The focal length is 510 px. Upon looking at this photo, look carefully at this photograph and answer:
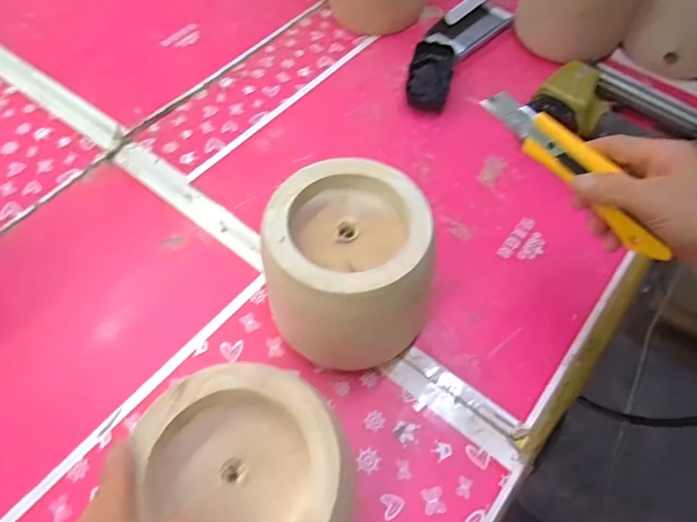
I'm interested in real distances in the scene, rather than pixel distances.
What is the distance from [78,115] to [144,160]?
0.376 ft

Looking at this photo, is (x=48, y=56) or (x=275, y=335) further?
(x=48, y=56)

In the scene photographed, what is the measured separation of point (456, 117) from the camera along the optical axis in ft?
2.00

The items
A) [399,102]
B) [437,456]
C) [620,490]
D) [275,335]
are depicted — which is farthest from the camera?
[620,490]

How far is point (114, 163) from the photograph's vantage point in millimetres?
566

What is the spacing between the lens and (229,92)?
0.64m

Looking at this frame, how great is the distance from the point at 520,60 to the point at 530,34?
35 millimetres

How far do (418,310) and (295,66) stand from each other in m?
0.40

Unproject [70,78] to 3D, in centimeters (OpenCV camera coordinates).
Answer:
(-35.5, -23.2, 64.5)

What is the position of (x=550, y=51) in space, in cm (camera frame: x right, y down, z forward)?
(26.8, -27.8, 67.0)

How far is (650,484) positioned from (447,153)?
910mm

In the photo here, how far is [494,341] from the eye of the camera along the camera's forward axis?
0.46 meters

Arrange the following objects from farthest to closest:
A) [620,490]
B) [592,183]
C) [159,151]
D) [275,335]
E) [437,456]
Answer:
[620,490] → [159,151] → [275,335] → [437,456] → [592,183]

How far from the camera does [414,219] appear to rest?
1.183ft

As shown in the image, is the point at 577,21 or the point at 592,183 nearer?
the point at 592,183

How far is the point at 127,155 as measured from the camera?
573 millimetres

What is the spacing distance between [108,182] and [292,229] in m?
0.29

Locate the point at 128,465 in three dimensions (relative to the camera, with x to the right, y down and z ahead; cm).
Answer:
(-11.6, 10.8, 26.7)

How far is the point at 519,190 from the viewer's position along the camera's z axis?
0.55m

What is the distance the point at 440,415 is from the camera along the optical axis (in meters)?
0.42

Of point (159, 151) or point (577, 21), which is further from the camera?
point (577, 21)

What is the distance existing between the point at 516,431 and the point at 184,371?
284 mm

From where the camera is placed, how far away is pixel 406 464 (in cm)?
40.0
